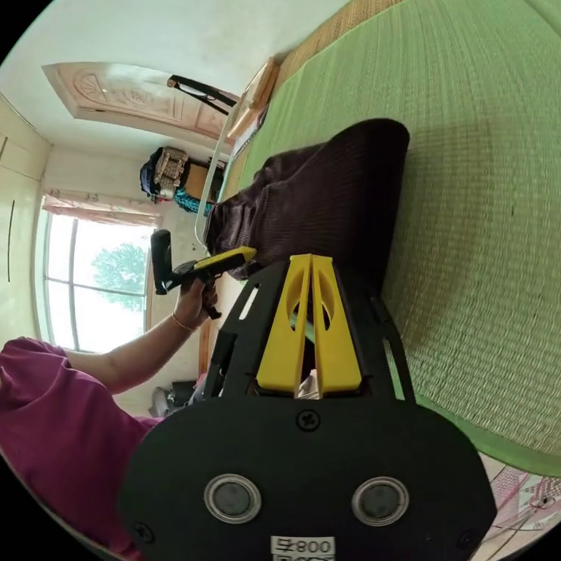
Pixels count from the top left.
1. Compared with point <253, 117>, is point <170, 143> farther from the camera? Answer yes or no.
yes
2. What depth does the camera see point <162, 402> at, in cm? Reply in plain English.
Approximately 383.8 centimeters.
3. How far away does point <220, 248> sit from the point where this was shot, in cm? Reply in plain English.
Looks like 88.9 centimeters.
